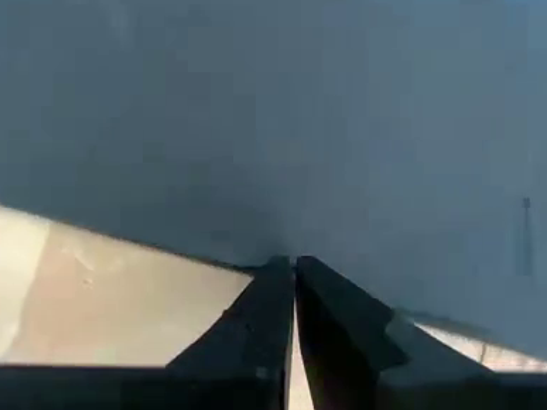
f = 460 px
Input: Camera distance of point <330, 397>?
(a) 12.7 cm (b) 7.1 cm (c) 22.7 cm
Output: b
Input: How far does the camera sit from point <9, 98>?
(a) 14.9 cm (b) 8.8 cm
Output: b
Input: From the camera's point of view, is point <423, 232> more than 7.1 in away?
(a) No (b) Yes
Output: a
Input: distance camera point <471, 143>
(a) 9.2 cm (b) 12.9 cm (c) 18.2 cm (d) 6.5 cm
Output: b
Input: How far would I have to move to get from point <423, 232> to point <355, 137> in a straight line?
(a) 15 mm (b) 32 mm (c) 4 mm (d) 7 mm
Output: b
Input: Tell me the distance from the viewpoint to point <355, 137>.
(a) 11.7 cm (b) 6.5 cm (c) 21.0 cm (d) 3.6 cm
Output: a
